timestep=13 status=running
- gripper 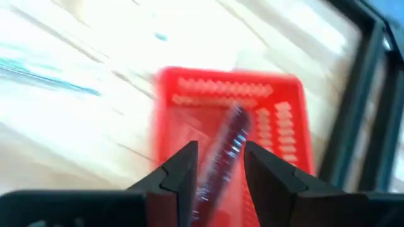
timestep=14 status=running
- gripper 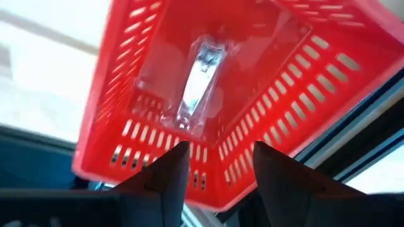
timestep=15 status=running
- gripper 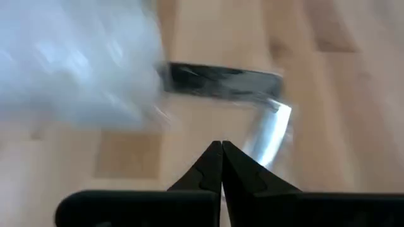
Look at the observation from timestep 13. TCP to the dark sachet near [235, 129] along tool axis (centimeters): 6.5
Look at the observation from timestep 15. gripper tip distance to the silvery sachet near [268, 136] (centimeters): 5.5
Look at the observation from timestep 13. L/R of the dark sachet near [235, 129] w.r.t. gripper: right
